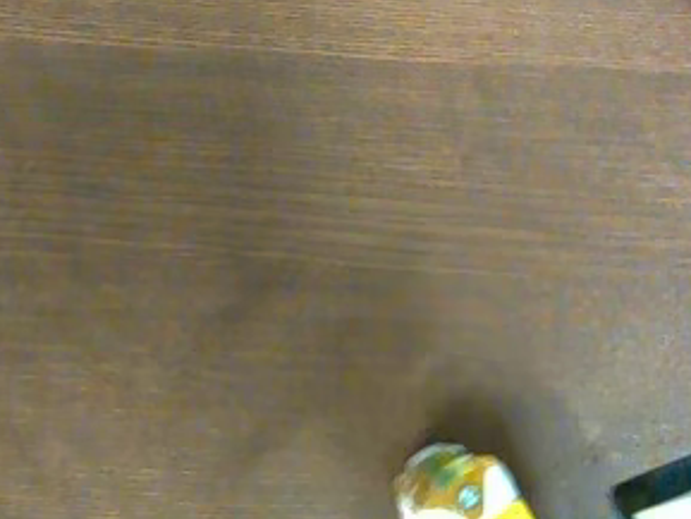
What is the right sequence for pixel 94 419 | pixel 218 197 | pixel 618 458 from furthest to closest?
1. pixel 618 458
2. pixel 218 197
3. pixel 94 419

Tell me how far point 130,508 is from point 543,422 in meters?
0.208

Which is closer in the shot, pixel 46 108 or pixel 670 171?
pixel 46 108

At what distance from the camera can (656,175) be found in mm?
427

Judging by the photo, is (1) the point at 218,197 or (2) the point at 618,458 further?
(2) the point at 618,458

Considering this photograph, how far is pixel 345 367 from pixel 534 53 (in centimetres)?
18.4

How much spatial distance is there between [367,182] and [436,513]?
0.161 m

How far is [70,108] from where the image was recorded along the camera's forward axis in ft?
1.225

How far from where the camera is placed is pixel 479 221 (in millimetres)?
407

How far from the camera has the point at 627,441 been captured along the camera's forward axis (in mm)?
409

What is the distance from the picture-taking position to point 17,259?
1.182ft

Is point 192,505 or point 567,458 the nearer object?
point 192,505

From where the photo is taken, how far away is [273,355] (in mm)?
380

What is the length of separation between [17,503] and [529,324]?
26.7 cm

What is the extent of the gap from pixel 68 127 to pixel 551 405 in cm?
27.6

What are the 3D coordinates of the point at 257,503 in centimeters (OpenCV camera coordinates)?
(-4.3, 11.9, 37.0)

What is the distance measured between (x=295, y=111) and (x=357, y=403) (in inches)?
5.81

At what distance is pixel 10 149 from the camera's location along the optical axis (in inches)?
14.39

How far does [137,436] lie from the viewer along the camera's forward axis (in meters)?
0.362

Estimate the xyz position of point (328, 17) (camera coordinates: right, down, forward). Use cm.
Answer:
(-1.0, -12.0, 40.4)

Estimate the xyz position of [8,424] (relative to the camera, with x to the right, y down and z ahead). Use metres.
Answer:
(-0.163, 0.079, 0.350)

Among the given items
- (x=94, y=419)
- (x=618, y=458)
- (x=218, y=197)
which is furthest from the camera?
(x=618, y=458)

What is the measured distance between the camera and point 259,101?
1.287ft
